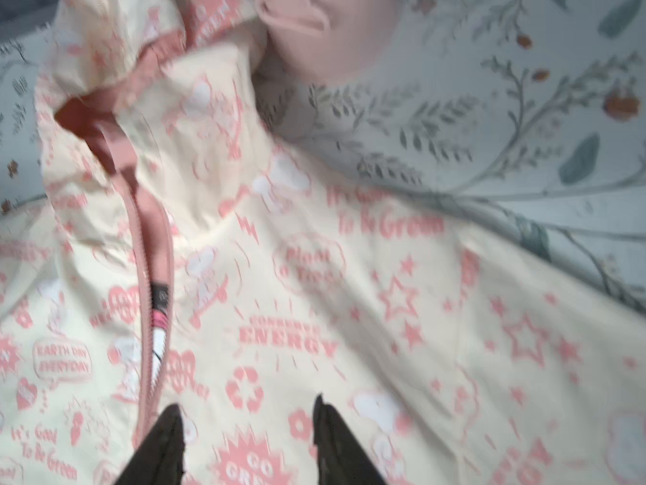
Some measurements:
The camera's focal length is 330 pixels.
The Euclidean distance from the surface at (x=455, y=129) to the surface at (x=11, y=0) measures 48 centimeters.
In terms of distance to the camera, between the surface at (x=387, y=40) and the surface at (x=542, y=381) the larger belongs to the surface at (x=387, y=40).
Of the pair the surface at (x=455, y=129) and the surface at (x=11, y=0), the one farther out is the surface at (x=11, y=0).
